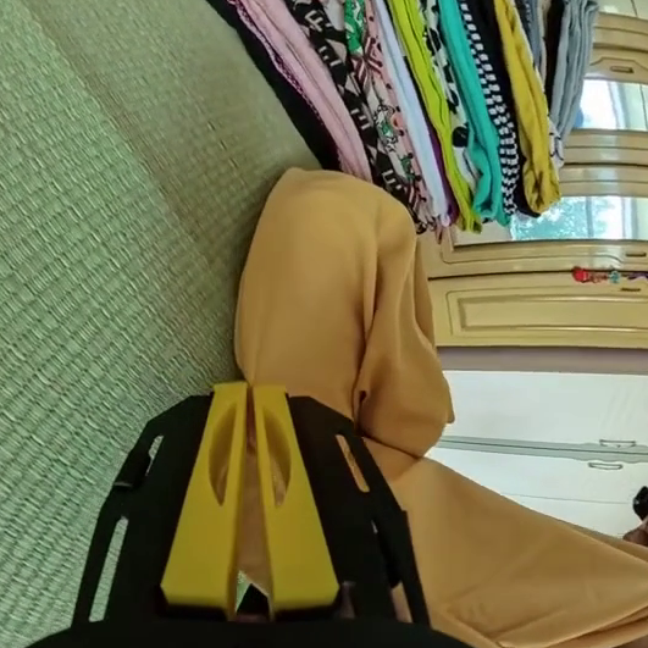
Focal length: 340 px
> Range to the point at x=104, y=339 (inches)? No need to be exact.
roughly 4 in
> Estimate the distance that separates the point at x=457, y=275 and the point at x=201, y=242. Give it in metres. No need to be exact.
roughly 1.26 m
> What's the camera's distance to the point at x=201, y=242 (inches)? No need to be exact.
roughly 6 in
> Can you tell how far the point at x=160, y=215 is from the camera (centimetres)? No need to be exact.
roughly 13 cm
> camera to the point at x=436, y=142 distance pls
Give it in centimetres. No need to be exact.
roughly 31 cm
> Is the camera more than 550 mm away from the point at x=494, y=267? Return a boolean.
true
